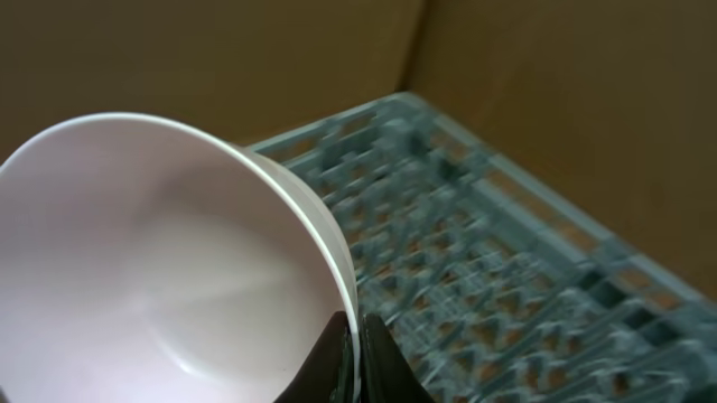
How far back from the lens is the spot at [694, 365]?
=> The range from the camera to the spot at [694, 365] is 36.0cm.
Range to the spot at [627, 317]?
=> The camera is separated from the spot at [627, 317] by 39.5cm.
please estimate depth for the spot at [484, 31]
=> The depth of the spot at [484, 31] is 57.8cm.
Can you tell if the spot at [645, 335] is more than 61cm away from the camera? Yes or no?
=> no
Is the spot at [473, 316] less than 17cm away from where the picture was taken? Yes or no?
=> no
